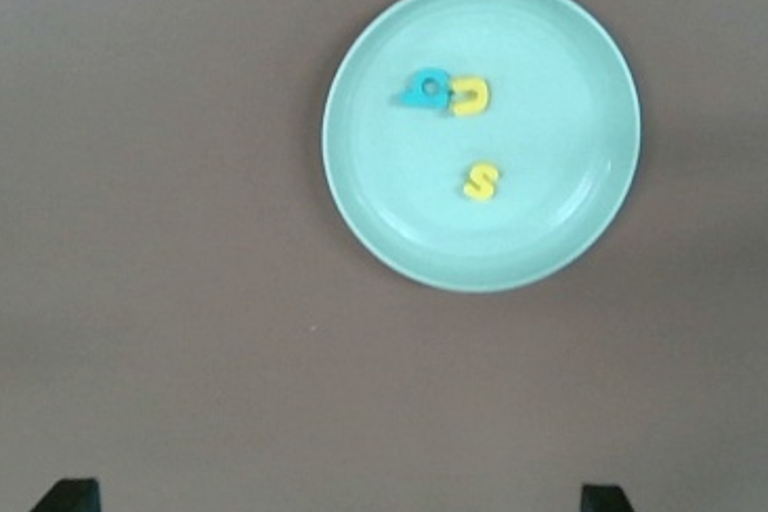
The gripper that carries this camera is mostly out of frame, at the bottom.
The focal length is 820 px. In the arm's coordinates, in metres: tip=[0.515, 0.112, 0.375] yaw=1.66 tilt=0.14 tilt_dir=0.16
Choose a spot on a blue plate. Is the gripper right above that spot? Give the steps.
Blue plate: pixel (557, 129)
Going straight down, the gripper lands at: (373, 154)
Offset right in the picture ≈ 0.118 m
Offset up in the picture ≈ 0.015 m
Picture right, in the arm's axes = (cos(yaw), sin(yaw)) = (cos(1.66), sin(1.66)) = (-0.089, 0.996)
Picture up, in the arm's axes = (-sin(yaw), cos(yaw)) = (-0.996, -0.089)
Move = offset right × picture right + offset up × picture up = 0.118 × (-0.089, 0.996) + 0.015 × (-0.996, -0.089) = (-0.025, 0.116) m
Target = tip + move = (0.515, 0.112) + (-0.025, 0.116) = (0.490, 0.228) m
Distance to move = √((-0.025)² + 0.116²) = 0.119 m
Lined up (within 0.02 m)? 0.119 ≥ 0.02, so no
